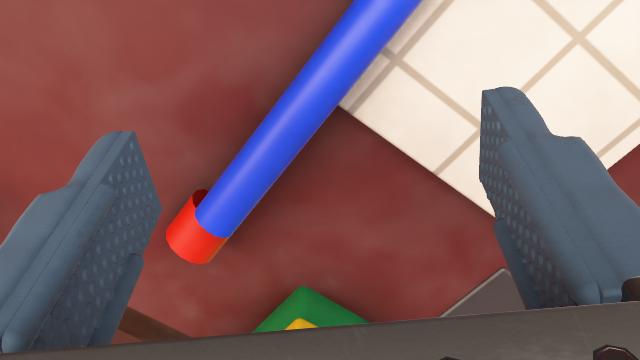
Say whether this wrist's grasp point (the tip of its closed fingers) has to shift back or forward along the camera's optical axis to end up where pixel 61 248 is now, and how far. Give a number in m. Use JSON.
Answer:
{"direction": "back", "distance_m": 0.046}

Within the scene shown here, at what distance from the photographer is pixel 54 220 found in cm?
11.4

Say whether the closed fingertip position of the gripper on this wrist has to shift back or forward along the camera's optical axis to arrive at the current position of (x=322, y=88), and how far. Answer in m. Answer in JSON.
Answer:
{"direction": "forward", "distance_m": 0.048}

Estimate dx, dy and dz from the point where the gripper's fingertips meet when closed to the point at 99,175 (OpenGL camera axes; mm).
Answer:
(-51, -7, 24)

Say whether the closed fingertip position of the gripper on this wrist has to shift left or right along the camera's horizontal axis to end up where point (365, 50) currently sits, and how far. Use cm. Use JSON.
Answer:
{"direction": "right", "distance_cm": 1.9}

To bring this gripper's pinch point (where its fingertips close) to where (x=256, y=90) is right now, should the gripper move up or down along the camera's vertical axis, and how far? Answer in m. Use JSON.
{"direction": "up", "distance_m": 0.030}

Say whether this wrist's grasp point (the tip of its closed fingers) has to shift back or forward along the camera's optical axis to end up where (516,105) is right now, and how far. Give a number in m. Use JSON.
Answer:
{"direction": "back", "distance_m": 0.023}

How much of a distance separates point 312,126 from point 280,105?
0.049 ft

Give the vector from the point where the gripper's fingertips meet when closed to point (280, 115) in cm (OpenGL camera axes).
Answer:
(-1.3, 1.8, -5.6)

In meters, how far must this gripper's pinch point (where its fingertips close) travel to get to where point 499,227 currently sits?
0.055

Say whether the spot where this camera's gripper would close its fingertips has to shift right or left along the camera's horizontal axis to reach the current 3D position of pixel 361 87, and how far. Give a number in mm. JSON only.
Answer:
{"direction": "right", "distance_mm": 20}

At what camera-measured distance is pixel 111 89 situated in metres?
0.227

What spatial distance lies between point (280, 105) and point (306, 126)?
0.043 ft

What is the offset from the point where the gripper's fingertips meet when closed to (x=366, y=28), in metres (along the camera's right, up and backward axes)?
(0.019, 0.046, -0.038)

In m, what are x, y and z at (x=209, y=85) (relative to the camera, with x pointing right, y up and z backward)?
(-0.047, 0.040, -0.226)

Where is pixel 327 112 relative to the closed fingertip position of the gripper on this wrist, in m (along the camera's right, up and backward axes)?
(0.006, 0.019, -0.056)

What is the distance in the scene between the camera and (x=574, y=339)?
0.061 metres

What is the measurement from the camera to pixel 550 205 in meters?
0.098

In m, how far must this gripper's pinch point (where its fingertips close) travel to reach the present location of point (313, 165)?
0.093

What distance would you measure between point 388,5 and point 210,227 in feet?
0.381
